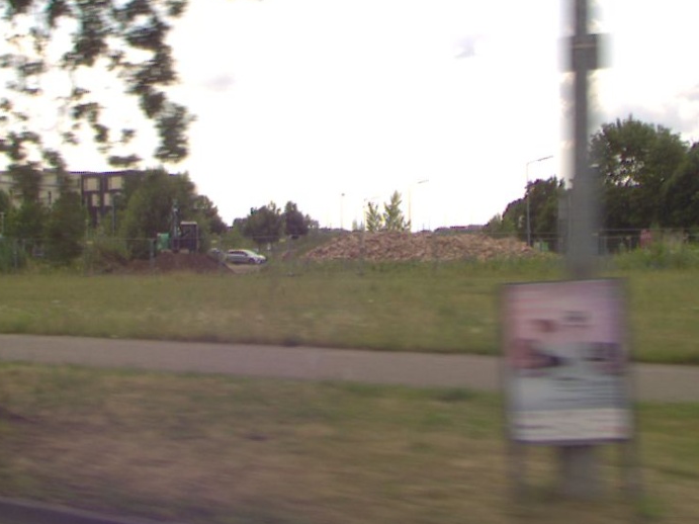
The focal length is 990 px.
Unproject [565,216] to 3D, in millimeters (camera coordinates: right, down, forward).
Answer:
(1201, -243, 5667)

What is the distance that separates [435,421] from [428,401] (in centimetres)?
94

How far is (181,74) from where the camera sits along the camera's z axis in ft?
34.5

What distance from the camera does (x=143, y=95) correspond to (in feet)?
34.2

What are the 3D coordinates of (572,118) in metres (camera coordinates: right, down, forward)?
(1.23, -0.77, 5.66)

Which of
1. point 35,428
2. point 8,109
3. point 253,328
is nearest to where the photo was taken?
point 35,428

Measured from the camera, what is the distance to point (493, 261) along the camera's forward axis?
2015 inches

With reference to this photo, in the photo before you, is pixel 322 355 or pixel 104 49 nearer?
pixel 104 49

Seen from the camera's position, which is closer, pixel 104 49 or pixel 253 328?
pixel 104 49

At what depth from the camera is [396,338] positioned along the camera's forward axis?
13751 mm

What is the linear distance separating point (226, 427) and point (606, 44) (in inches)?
167

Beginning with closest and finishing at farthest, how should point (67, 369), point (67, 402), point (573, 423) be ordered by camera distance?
point (573, 423), point (67, 402), point (67, 369)

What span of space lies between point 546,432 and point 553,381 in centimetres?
27

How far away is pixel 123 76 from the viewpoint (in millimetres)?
10457

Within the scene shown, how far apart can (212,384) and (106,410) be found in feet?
5.32

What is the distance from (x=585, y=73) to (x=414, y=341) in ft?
27.0

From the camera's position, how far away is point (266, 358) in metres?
12.8

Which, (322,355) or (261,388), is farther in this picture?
(322,355)

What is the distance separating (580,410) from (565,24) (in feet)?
6.82

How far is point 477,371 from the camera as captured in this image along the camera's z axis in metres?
11.4

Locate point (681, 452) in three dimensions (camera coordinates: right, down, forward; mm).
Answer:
(2318, 1290, 7182)

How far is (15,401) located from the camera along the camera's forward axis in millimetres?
9435

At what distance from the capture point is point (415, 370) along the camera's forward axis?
453 inches
